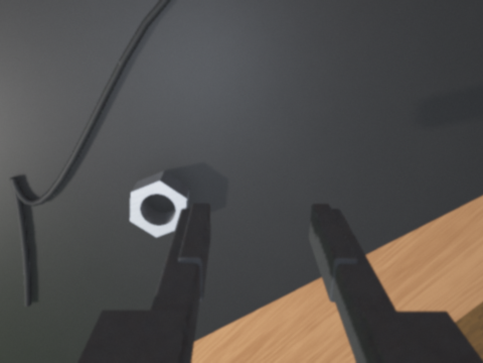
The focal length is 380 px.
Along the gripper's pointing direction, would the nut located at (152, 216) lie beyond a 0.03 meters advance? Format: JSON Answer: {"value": true}
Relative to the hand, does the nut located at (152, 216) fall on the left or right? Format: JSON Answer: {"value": "left"}
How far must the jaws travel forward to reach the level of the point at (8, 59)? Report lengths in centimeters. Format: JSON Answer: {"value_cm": 7.9}
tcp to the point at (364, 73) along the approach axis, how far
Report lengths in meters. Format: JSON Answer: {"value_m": 0.081}
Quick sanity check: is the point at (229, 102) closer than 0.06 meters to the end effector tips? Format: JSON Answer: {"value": false}
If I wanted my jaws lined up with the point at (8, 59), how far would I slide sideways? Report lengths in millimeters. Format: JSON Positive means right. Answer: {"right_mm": -133}
